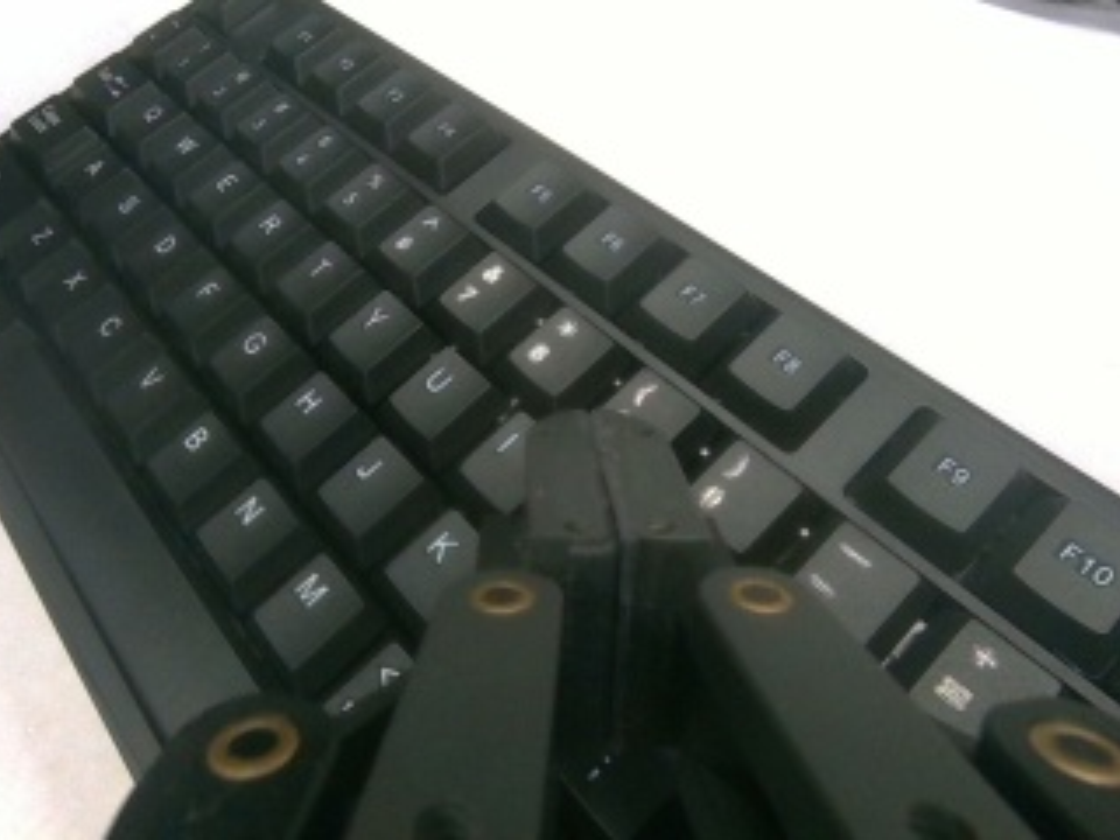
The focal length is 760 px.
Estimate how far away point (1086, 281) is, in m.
0.142
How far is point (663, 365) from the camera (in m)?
0.126
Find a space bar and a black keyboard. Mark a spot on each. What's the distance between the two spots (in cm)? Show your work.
Space bar: at (183, 673), depth ≈ 11.5 cm
Black keyboard: at (260, 288), depth ≈ 15.2 cm
Gap across the image ≈ 6.5 cm
Depth gap = 15.2 - 11.5 = 3.7 cm
Distance = √(gap across the image² + depth gap²) = √(6.5² + 3.7²) = 7.5 cm
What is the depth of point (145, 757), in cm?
11.3
